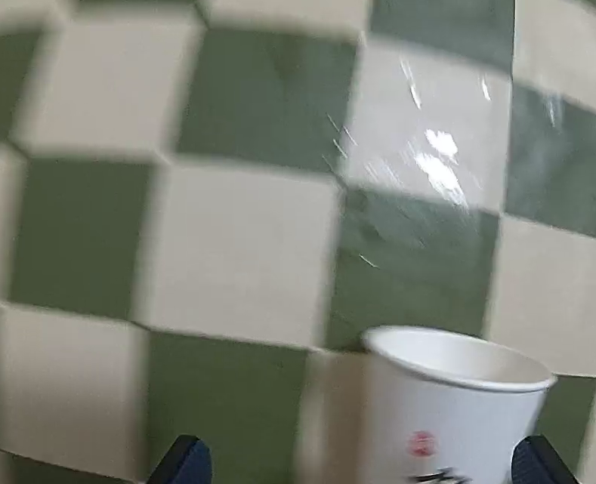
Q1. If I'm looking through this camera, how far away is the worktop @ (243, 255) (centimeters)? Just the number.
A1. 19.9

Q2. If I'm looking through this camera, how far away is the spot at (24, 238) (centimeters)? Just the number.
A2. 19.5

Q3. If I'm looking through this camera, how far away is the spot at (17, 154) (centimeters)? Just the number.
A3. 19.9

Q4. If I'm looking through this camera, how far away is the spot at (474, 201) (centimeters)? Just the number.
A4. 20.6

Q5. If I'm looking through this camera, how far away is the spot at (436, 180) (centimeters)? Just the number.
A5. 20.6

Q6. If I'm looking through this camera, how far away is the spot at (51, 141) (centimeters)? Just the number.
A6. 20.0

